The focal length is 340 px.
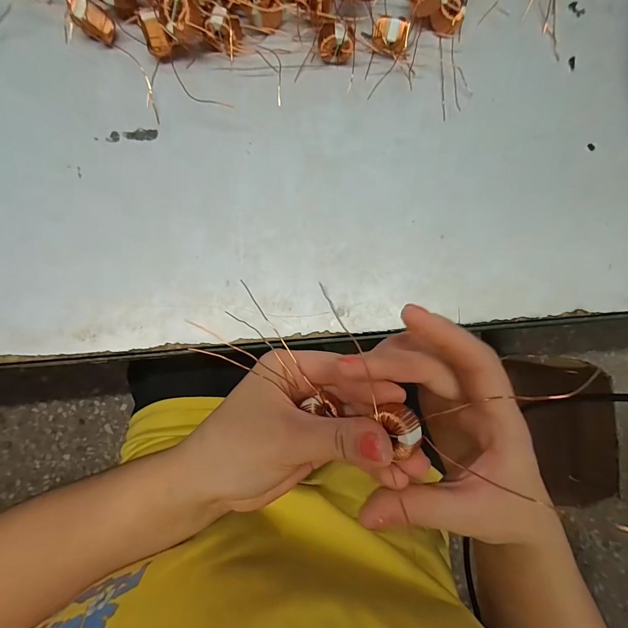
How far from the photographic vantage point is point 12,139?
8.75 inches

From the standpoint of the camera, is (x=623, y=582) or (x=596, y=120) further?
(x=623, y=582)

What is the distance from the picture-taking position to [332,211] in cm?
23.9

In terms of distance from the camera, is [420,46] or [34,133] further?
[420,46]

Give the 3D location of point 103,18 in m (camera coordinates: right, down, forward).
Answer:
(-0.140, -0.196, 0.224)

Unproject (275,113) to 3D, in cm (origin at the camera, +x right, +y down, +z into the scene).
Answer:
(-2.7, -14.4, 24.2)

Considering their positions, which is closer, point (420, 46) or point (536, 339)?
point (420, 46)

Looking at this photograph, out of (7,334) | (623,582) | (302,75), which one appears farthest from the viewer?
(623,582)

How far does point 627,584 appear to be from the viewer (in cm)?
92.6

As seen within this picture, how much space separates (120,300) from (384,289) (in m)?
0.176

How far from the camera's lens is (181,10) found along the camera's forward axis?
21.0cm

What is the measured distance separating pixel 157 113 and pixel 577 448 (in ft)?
3.046

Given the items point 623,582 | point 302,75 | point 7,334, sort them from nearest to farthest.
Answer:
point 7,334 < point 302,75 < point 623,582

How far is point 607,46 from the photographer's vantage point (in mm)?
274

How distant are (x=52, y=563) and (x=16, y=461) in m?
0.933

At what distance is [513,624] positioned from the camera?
0.230m

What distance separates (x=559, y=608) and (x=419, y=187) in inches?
11.50

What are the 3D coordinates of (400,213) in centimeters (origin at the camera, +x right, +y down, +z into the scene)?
(6.3, -7.2, 24.3)

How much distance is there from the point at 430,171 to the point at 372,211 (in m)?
0.055

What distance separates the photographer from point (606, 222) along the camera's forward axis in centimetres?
25.3

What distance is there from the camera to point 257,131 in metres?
0.241

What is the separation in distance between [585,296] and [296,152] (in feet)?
0.765

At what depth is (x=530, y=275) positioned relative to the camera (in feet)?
0.809
